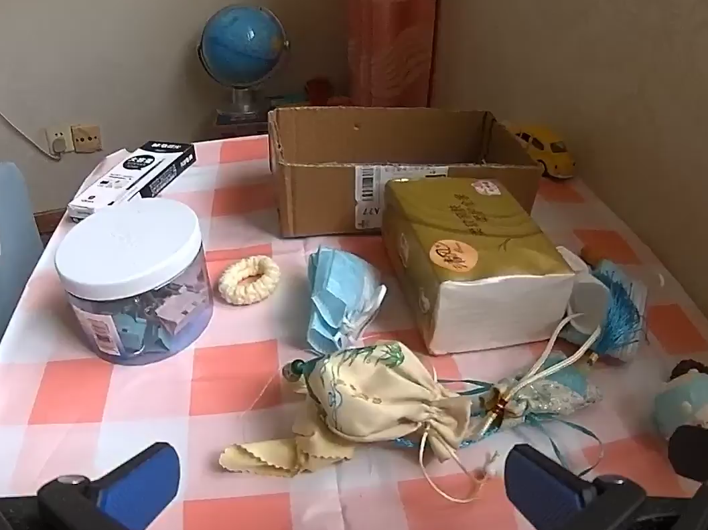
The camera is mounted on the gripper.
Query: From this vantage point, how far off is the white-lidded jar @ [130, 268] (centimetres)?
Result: About 27.2 centimetres from the camera.
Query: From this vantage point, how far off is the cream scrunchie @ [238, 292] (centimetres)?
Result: About 34.6 centimetres from the camera.
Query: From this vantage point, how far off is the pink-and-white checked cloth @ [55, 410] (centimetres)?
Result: About 28.0 centimetres from the camera.
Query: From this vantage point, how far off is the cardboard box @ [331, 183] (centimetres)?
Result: About 37.6 centimetres from the camera.
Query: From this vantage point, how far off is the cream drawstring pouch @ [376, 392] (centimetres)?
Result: About 24.4 centimetres from the camera.
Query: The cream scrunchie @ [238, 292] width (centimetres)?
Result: The cream scrunchie @ [238, 292]: about 4.7 centimetres.
